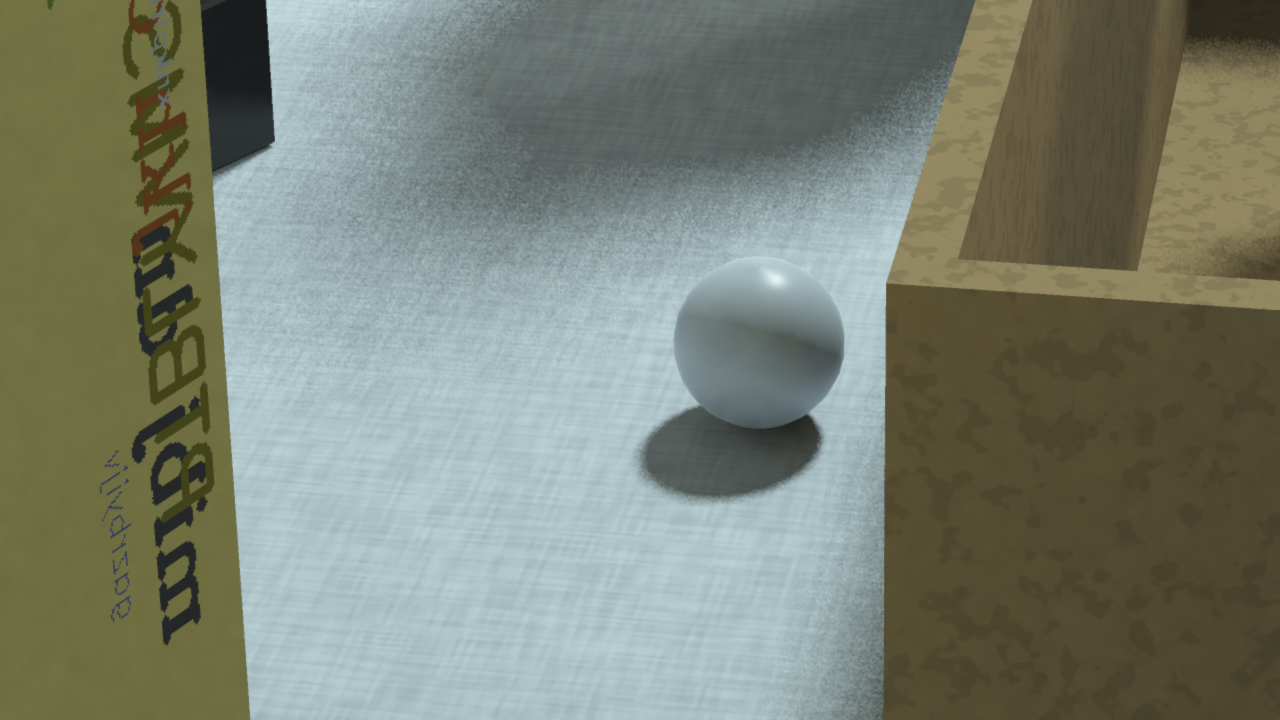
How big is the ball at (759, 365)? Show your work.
Real size ≈ 2.5 cm
Endpoints: (759, 257), (759, 428)
Size in pixels = 428 − 257 = 171 px
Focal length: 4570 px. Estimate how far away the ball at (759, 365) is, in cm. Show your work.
Depth = focal length × real size ÷ size in pixels = 4570 × 2.5 ÷ 171 = 66.8 cm
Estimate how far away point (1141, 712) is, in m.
0.473
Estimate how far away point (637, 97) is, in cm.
78.4
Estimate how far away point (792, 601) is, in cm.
63.5
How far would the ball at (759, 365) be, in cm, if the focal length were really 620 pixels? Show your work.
Depth = focal length × real size ÷ size in pixels = 620 × 2.5 ÷ 171 = 9.1 cm
